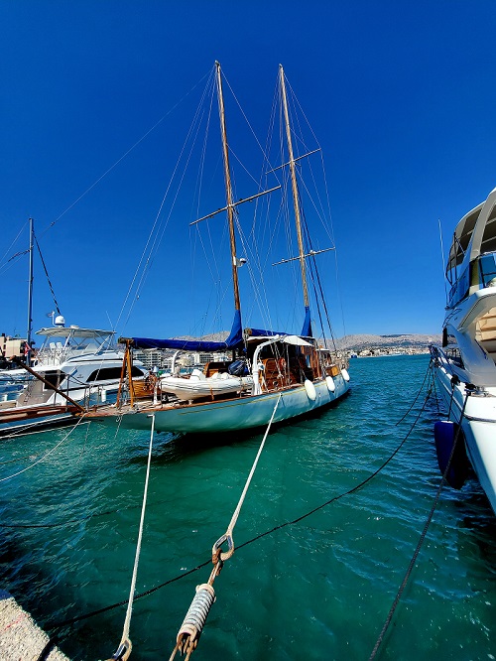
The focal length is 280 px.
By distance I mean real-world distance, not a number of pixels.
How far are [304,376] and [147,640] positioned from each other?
12675 mm

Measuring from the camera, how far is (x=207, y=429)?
372 inches

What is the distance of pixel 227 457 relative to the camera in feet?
29.7

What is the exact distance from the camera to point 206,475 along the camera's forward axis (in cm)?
777

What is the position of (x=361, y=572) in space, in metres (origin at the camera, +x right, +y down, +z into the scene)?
(1.62, 3.44, 4.00)

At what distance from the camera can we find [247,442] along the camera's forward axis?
33.9ft

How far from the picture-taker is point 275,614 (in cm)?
345

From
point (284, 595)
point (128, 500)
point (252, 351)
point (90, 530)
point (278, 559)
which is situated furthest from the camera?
point (252, 351)

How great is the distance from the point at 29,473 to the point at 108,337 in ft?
51.2

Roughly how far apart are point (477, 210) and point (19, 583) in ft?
48.4

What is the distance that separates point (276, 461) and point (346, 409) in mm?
8684

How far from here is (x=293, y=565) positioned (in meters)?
4.24

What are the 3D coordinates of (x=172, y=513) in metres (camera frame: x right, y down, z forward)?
(-1.61, 3.88, 5.97)

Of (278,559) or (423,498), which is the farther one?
(423,498)

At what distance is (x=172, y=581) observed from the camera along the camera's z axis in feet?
13.1

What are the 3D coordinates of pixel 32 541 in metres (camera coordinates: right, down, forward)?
(-4.18, 4.08, 5.45)

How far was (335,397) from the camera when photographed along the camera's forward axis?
1733cm

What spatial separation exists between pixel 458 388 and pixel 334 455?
422 centimetres

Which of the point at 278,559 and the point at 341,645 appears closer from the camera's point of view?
the point at 341,645

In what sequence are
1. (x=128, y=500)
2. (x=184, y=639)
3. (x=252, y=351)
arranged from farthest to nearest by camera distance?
(x=252, y=351), (x=128, y=500), (x=184, y=639)

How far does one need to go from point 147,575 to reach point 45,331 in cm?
2221

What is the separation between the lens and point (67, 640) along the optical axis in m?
3.21

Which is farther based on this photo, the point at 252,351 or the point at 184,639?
the point at 252,351
